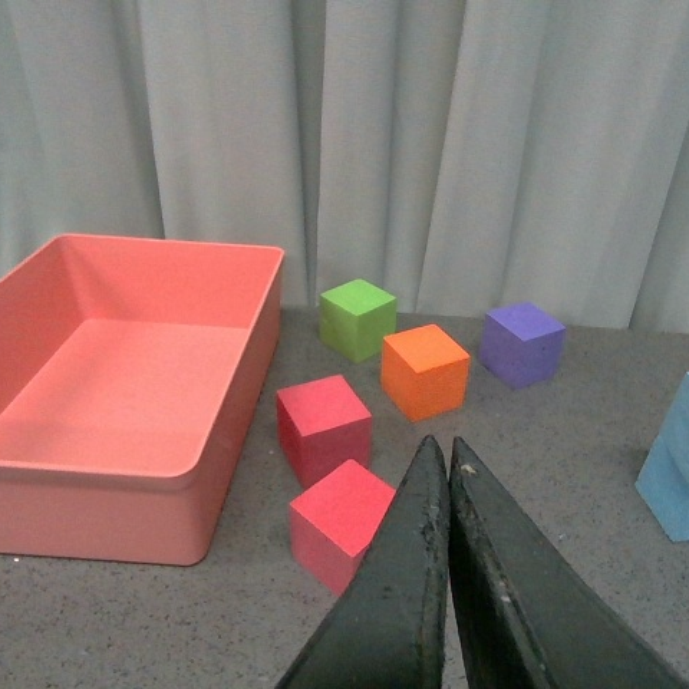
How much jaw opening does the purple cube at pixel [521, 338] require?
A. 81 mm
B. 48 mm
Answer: A
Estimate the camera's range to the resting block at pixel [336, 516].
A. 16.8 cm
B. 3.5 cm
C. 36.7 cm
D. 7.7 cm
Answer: C
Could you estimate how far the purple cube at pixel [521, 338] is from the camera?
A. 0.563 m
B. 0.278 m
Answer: A
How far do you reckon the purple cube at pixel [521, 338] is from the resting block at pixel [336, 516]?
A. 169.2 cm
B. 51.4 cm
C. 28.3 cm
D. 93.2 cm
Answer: C
